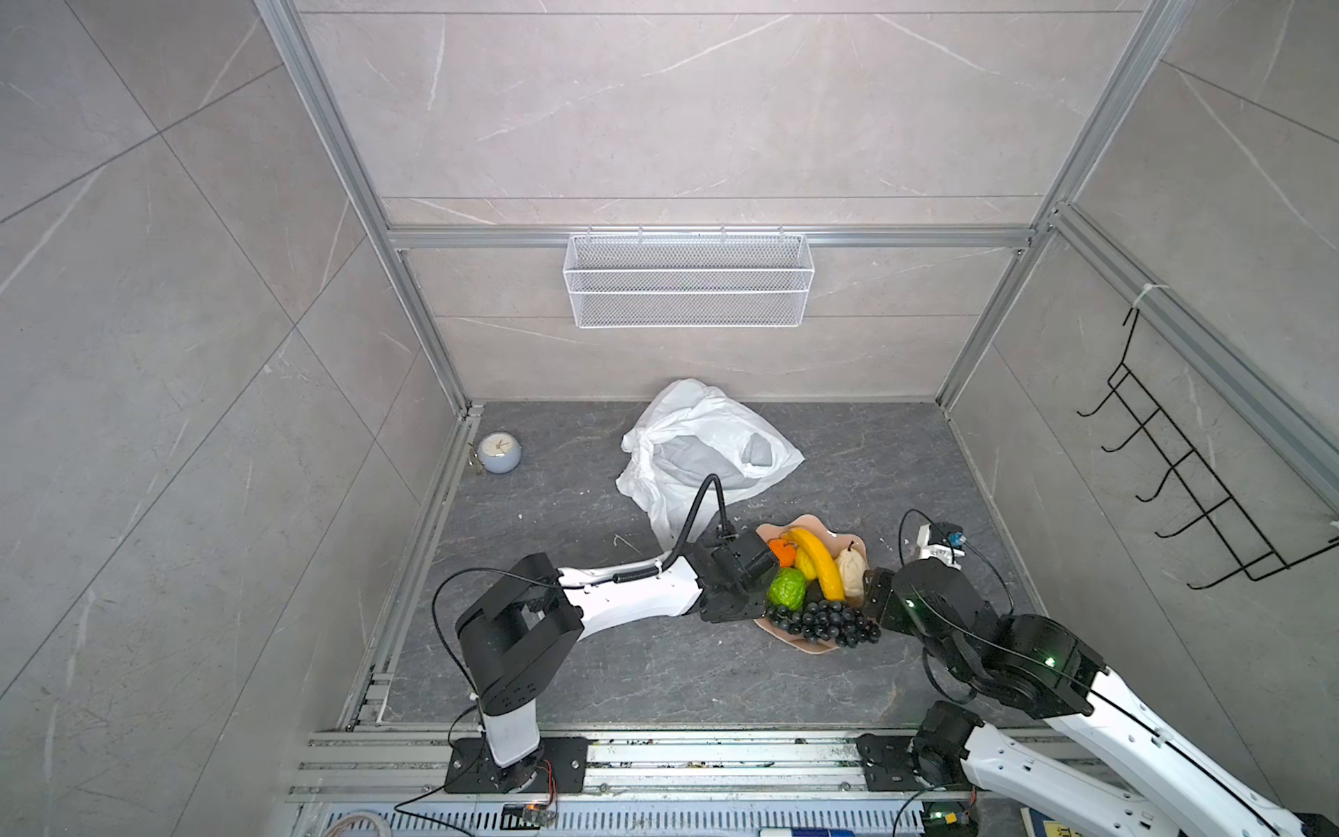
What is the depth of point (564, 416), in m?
1.21
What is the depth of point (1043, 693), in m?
0.45
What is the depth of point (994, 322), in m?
1.06
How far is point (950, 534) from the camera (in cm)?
61.9
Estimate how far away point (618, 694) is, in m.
0.82
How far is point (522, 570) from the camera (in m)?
0.49
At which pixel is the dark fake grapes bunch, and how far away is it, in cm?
(840, 624), 79.1 cm
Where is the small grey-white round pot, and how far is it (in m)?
(498, 452), 1.081 m
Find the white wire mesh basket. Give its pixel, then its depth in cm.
(773, 287), 89.6 cm
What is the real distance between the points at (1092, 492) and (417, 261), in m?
1.29
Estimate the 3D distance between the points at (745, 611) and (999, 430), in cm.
72.6
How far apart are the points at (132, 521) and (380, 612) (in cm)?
49.3
